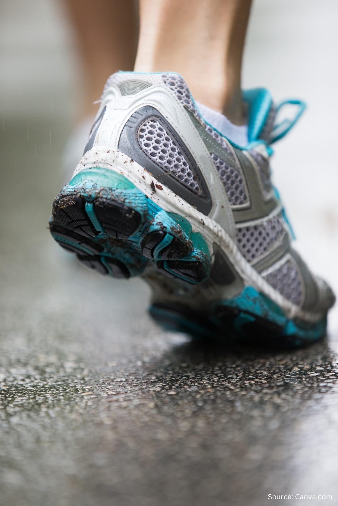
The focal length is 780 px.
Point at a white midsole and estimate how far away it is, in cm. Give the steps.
Pixel: (193, 217)
Edges: (93, 148), (319, 320)
Size in the image = sqrt((319 - 93)^2 + (320 - 148)^2) = 284 px
True size: about 18.9 cm
Depth = focal length * true size / size in the image = 780 * 18.9 / 284 = 51.9 cm
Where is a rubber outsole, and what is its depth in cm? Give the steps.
Pixel: (167, 248)
Edges: (62, 191), (299, 345)
Size in the image = sqrt((299 - 62)^2 + (345 - 191)^2) = 283 px
True size: about 18.9 cm
Depth = focal length * true size / size in the image = 780 * 18.9 / 283 = 52.1 cm
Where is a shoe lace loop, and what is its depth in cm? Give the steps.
Pixel: (287, 121)
Edges: (271, 143), (299, 100)
Size in the image = sqrt((299 - 271)^2 + (143 - 100)^2) = 51 px
True size: about 4.4 cm
Depth = focal length * true size / size in the image = 780 * 4.4 / 51 = 67.3 cm
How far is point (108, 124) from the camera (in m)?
0.528
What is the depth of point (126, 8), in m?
0.882
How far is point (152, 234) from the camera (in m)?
0.501
